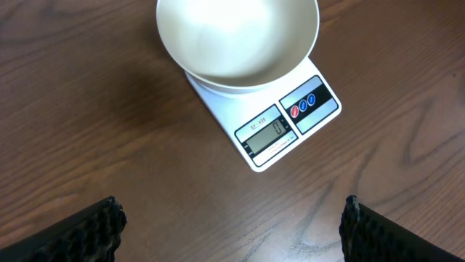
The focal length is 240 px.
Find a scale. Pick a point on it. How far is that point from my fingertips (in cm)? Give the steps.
Where the fingertips would meet: pixel (231, 215), depth ≈ 9.5 cm
Scale: pixel (269, 118), depth ≈ 30.6 cm
Ahead = object depth - fingertip depth = 30.6 - 9.5 = 21.1 cm
Right of the fingertips ≈ 4.6 cm
Down from the fingertips ≈ -5.0 cm
Distance = sqrt(ahead^2 + right^2 + down^2) = sqrt(21.1^2 + 4.6^2 + (-5.0)^2) = 22.2 cm
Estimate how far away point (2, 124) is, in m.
0.304
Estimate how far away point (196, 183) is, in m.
0.304
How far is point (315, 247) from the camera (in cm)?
29.8
